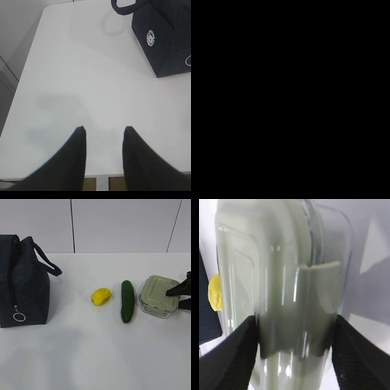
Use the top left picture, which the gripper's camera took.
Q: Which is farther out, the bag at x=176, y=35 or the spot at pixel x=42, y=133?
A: The spot at pixel x=42, y=133
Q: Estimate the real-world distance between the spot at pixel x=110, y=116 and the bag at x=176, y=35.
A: ~0.195 meters
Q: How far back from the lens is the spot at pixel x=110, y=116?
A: ~0.402 meters
